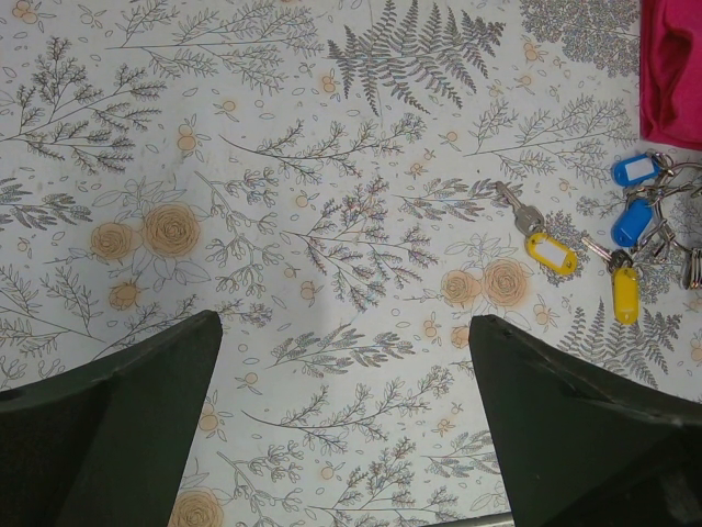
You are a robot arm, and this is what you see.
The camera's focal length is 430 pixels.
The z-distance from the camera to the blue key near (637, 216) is 14.5 inches.
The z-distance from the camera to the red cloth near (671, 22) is 14.7 inches.
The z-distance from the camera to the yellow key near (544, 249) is 13.8 inches.
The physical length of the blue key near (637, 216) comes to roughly 1.8 inches.
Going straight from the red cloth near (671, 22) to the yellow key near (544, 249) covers 9.3 inches.
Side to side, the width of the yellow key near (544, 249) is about 0.9 inches.
